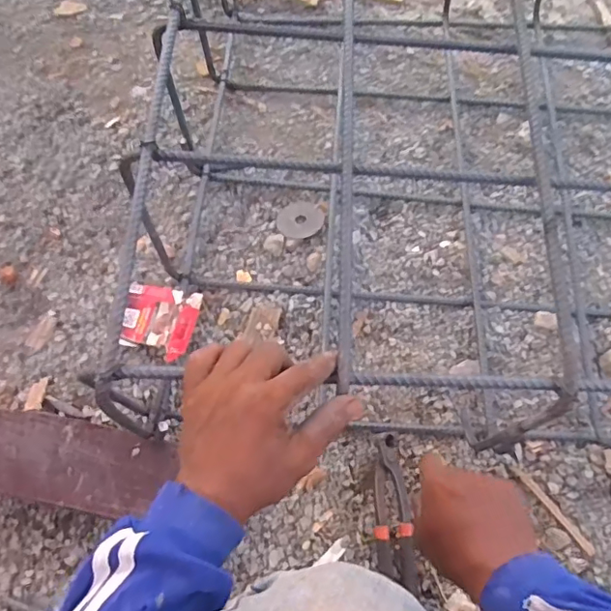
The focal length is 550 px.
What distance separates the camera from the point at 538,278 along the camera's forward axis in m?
0.74

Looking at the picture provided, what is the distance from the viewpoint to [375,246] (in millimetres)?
757

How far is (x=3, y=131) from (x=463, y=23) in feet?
2.40

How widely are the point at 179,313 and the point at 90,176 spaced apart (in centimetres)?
27.1

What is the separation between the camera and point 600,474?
25.05 inches

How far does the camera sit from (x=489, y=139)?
0.82 meters

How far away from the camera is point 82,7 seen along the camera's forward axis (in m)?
0.91

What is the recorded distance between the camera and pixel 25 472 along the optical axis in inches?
23.67

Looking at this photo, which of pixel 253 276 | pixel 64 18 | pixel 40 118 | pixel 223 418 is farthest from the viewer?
pixel 64 18

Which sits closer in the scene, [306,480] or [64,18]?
[306,480]

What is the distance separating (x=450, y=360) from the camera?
692 mm

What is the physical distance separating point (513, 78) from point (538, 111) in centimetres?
8.6

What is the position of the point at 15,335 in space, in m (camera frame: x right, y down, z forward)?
(-0.366, 0.038, 0.696)

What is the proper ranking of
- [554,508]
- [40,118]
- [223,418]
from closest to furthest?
[223,418] → [554,508] → [40,118]

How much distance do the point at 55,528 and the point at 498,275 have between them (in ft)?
2.04

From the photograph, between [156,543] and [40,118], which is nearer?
[156,543]

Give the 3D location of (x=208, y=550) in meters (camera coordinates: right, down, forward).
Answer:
(-0.058, 0.146, 0.328)

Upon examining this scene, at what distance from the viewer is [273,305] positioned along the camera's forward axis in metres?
0.71

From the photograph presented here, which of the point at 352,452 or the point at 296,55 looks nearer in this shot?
the point at 352,452

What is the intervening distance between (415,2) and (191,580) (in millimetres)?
940

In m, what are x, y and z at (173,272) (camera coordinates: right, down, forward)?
(-0.165, -0.042, 0.691)

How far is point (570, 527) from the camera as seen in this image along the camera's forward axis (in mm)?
623

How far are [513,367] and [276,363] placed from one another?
41.2 centimetres
